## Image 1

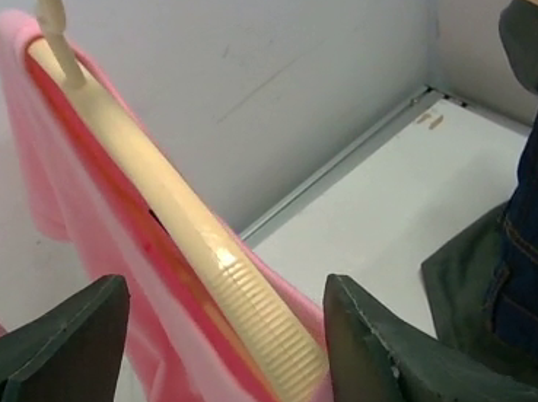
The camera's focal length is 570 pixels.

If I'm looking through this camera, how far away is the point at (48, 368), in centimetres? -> About 9.0 cm.
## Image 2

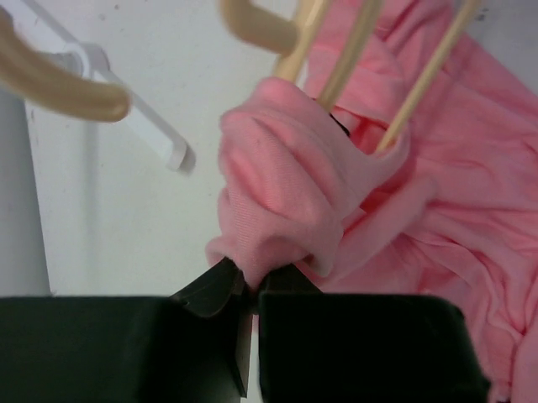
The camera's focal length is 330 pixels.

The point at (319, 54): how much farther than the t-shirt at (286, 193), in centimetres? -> About 14.2 cm.
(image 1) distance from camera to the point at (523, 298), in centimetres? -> About 41.4 cm.
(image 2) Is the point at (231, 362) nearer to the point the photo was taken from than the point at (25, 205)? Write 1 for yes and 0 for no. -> 1
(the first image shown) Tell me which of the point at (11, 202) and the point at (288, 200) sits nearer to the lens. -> The point at (11, 202).
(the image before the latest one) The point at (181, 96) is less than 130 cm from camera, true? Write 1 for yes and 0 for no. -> 1
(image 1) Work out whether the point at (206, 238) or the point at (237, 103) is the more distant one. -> The point at (237, 103).
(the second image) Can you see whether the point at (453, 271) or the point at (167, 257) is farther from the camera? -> The point at (167, 257).
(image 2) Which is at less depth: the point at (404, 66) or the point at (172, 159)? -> The point at (404, 66).
